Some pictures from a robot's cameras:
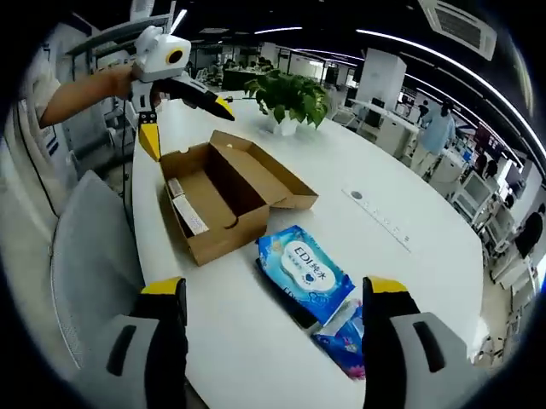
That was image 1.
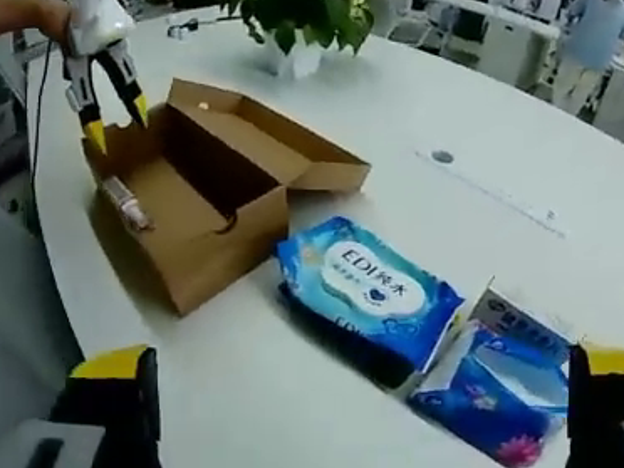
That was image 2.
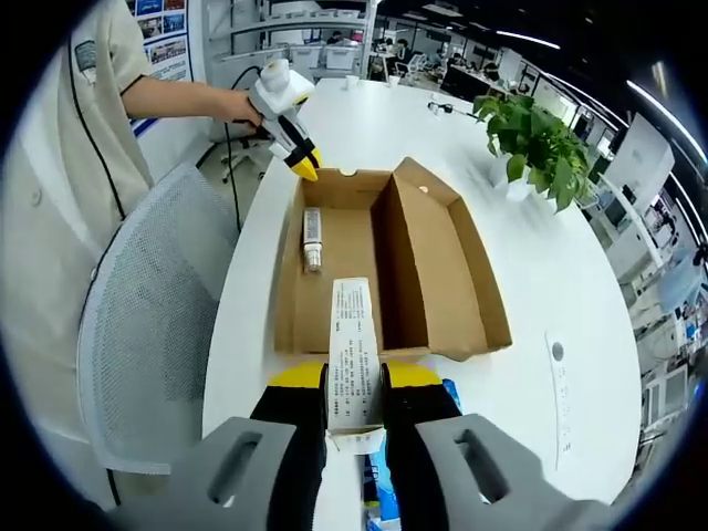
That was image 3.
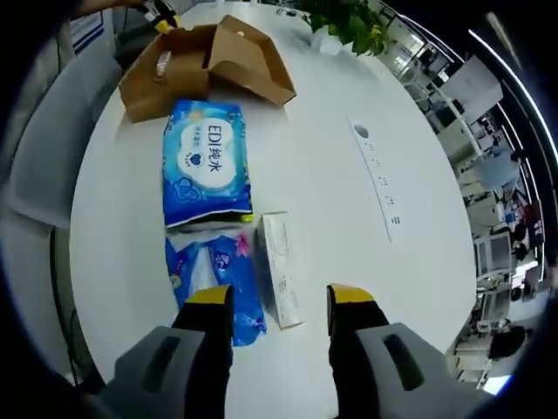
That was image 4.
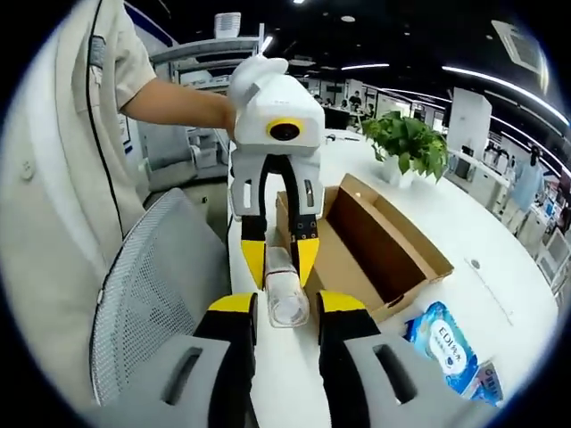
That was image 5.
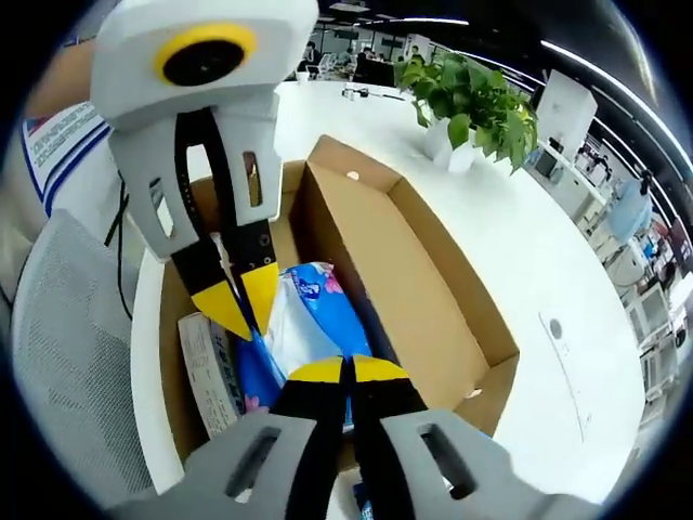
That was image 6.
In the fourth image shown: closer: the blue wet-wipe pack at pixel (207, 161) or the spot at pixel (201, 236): The spot at pixel (201, 236).
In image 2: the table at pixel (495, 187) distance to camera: 0.515 metres.
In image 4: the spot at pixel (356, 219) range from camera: 0.286 metres.
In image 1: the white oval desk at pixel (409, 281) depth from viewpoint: 0.311 metres.
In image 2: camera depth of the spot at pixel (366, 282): 0.330 metres.
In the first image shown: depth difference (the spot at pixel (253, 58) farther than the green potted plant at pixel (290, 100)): 4.388 metres.
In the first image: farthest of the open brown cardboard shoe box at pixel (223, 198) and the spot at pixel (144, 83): The open brown cardboard shoe box at pixel (223, 198).
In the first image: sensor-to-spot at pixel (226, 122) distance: 0.841 metres.
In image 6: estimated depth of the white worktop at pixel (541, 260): 0.349 metres.
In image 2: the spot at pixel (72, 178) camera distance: 0.500 metres.
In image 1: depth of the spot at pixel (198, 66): 4.543 metres.
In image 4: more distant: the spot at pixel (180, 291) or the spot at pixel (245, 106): The spot at pixel (245, 106).
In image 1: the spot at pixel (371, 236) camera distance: 0.406 metres.
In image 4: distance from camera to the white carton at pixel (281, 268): 0.170 metres.
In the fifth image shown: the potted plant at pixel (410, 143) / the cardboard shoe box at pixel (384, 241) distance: 0.444 metres.
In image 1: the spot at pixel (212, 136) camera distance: 0.466 metres.
